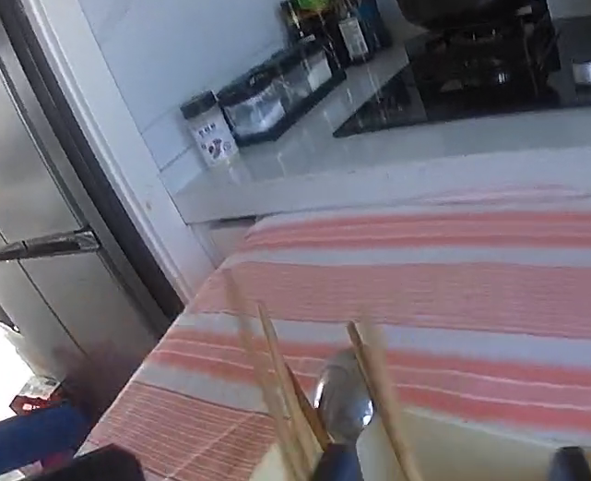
* **estimated depth of point (189, 222):** 861 mm.
* **nearest to cam (point (126, 108)|point (242, 59)):** Point (126, 108).
* **lens-to-point (343, 102) distance:** 878 mm.
* **distance from camera to point (153, 439):** 482 mm.
* **point (183, 426) depth:** 476 mm.
* **Distance (point (153, 439), point (189, 222)):** 430 mm.
* **depth reading for point (381, 301):** 498 mm.
